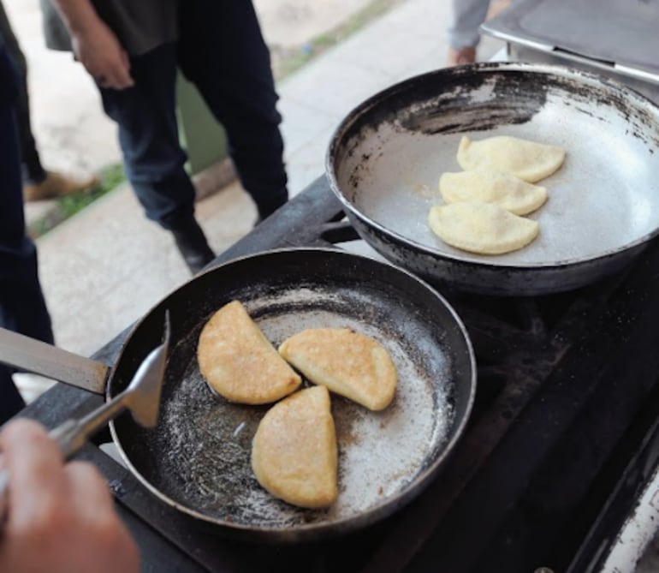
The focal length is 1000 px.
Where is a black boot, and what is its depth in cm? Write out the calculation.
Pixel: (192, 244)
Edges: (181, 220), (202, 268)
Span in the image = √((202 − 181)² + (268 − 220)²) = 52 px
True span ≈ 17.0 cm
Distance = focal length × true span / span in the image = 1000 × 17.0 / 52 = 326.9 cm
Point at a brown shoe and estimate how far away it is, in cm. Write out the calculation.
Pixel: (56, 187)
Edges: (23, 192), (97, 180)
Span in the image = √((97 − 23)² + (192 − 180)²) = 75 px
True span ≈ 30.4 cm
Distance = focal length × true span / span in the image = 1000 × 30.4 / 75 = 405.3 cm
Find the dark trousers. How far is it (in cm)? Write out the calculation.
Pixel: (153, 136)
Edges: (141, 56), (165, 227)
Span in the image = √((165 − 141)² + (227 − 56)²) = 173 px
True span ≈ 50.0 cm
Distance = focal length × true span / span in the image = 1000 × 50.0 / 173 = 289.0 cm
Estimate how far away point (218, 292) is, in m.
1.998
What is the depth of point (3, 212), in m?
2.645
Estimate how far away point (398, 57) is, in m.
4.689
